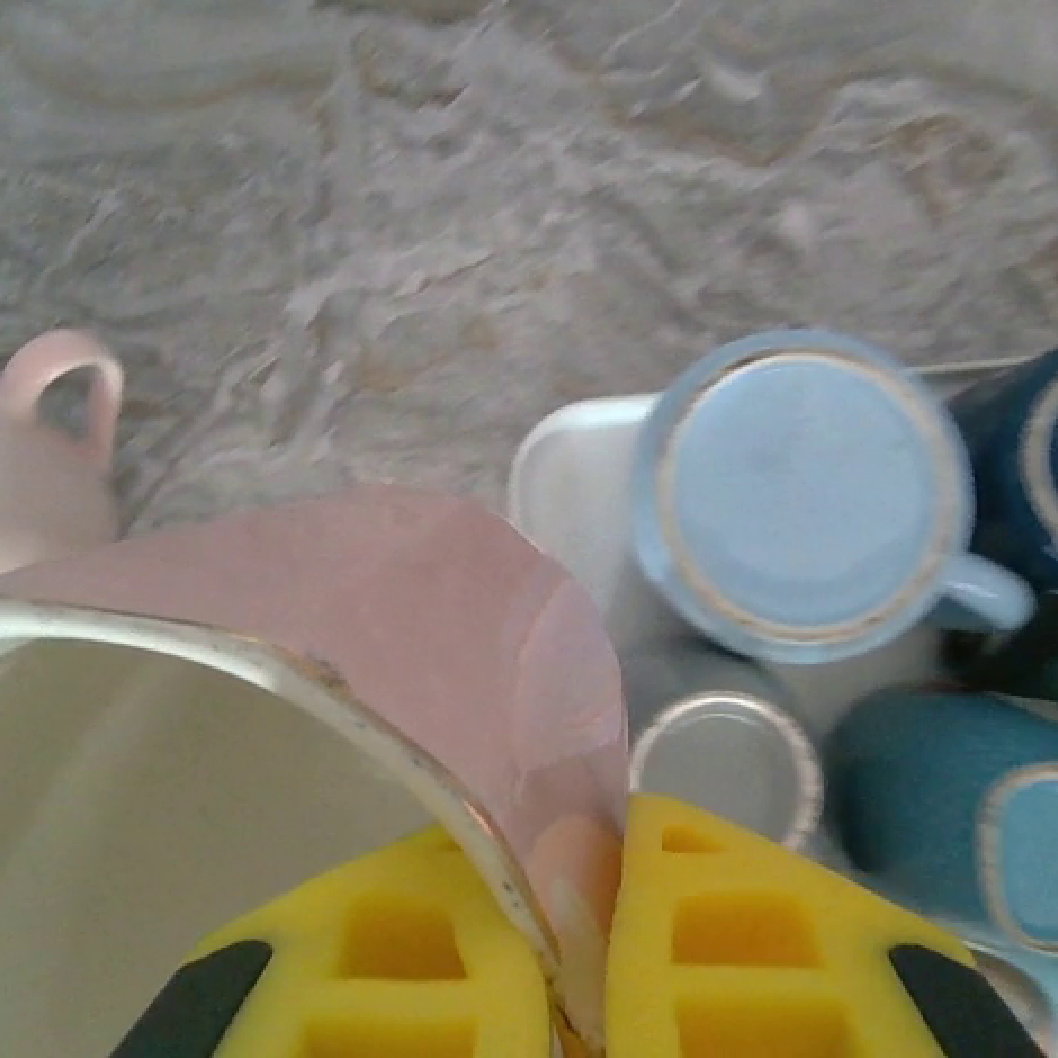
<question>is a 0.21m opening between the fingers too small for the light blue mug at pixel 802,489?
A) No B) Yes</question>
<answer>A</answer>
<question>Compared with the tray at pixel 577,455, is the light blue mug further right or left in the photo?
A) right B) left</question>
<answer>A</answer>
